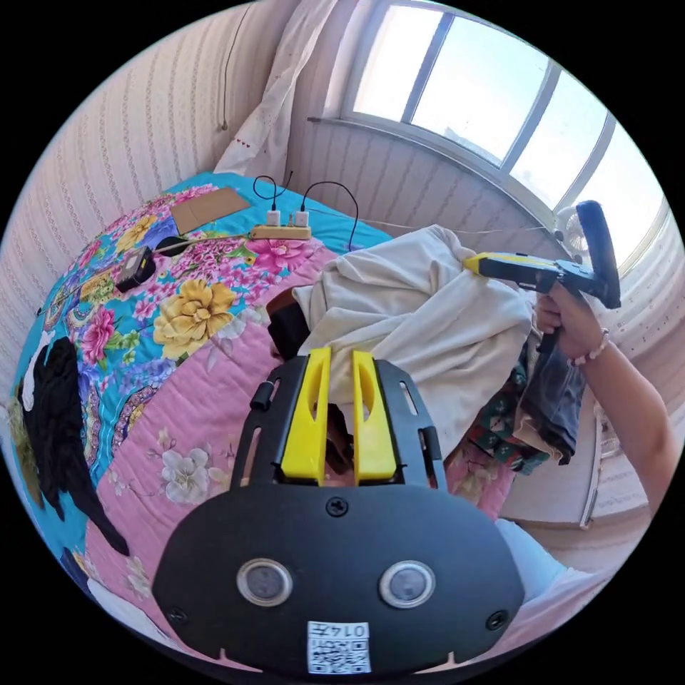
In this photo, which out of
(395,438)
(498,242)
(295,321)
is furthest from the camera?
(498,242)

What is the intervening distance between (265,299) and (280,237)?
0.27 m

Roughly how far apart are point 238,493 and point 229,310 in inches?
19.71

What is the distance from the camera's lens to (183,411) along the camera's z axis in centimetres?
32.6

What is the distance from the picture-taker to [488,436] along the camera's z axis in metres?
0.33

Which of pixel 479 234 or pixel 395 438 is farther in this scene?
pixel 479 234

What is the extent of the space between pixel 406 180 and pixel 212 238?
3.415 ft

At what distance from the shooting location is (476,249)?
94.0cm

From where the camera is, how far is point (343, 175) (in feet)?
3.32

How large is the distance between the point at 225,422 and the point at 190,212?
87.4 centimetres

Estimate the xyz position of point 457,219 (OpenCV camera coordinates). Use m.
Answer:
(0.637, -0.724, 0.876)

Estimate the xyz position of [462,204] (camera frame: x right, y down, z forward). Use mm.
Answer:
(638, -779, 801)

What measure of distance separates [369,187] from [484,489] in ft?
5.01

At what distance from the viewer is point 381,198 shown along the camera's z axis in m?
1.02

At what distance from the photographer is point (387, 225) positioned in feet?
3.73

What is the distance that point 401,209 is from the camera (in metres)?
1.01

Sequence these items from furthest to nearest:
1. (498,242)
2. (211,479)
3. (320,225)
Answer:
(498,242) → (320,225) → (211,479)

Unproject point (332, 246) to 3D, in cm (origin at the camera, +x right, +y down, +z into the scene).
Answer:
(-3.8, -34.3, 62.0)

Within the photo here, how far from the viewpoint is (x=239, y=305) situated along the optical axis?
46.4 centimetres

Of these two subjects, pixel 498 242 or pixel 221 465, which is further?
pixel 498 242

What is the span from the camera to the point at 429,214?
945mm

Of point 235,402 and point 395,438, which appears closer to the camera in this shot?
point 395,438

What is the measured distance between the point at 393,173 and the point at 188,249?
3.650 feet
